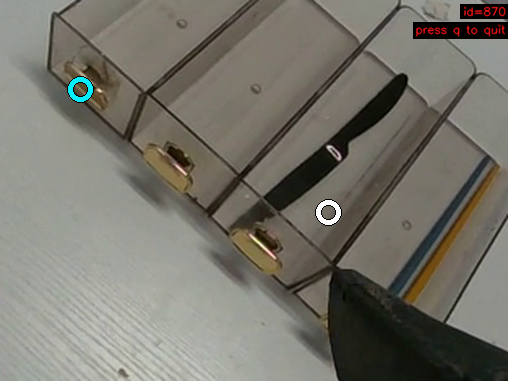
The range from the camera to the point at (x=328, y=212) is 49 centimetres.
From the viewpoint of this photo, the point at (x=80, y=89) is 43 centimetres away.
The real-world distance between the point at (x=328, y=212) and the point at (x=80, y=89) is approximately 20 centimetres.
